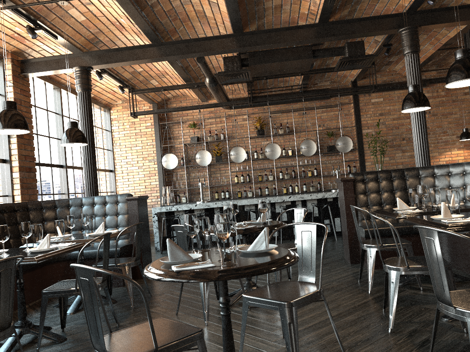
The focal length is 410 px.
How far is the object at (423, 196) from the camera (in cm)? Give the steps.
Endpoints: (424, 185), (424, 210)
Actual span: about 25.4 cm
Span in the image = 210 - 185 = 25 px
Depth = focal length * actual span / span in the image = 410 * 25.4 / 25 = 416.6 cm
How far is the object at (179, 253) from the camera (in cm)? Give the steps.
Endpoints: (166, 239), (201, 257)
Actual span: about 21.5 cm
Span in the image = sqrt((201 - 166)^2 + (257 - 239)^2) = 39 px
Depth = focal length * actual span / span in the image = 410 * 21.5 / 39 = 226.0 cm
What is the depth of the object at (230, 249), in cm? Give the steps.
Endpoints: (210, 248), (249, 246)
Actual span: about 23.7 cm
Span in the image = sqrt((249 - 210)^2 + (248 - 246)^2) = 39 px
Depth = focal length * actual span / span in the image = 410 * 23.7 / 39 = 249.2 cm
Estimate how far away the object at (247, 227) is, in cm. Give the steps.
Endpoints: (236, 227), (256, 226)
Actual span: about 18.8 cm
Span in the image = sqrt((256 - 236)^2 + (227 - 226)^2) = 20 px
Depth = focal length * actual span / span in the image = 410 * 18.8 / 20 = 385.4 cm
